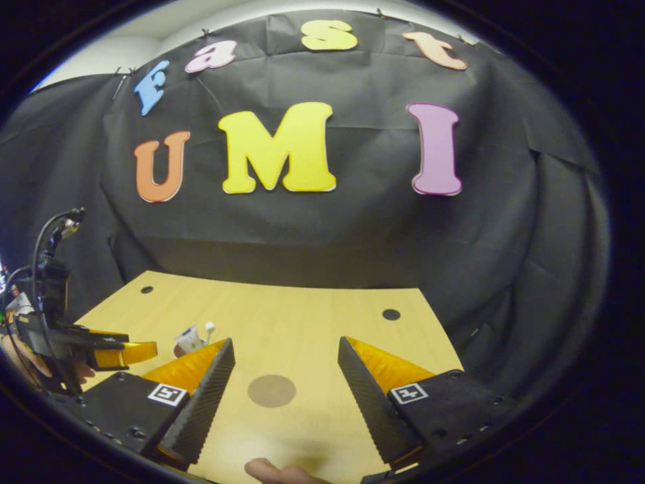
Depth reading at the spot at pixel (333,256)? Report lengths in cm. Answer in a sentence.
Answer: From where the picture was taken, the spot at pixel (333,256) is about 65.8 centimeters away.
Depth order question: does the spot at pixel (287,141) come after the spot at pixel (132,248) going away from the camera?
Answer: Nope.
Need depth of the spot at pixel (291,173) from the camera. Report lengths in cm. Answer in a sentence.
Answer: The camera is separated from the spot at pixel (291,173) by 60.7 centimeters.
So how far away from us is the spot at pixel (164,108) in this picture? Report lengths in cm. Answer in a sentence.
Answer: The depth of the spot at pixel (164,108) is 54.2 centimeters.
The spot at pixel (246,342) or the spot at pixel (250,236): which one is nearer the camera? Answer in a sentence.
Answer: Of the spot at pixel (246,342) and the spot at pixel (250,236), the one in front from the camera's view is the spot at pixel (246,342).
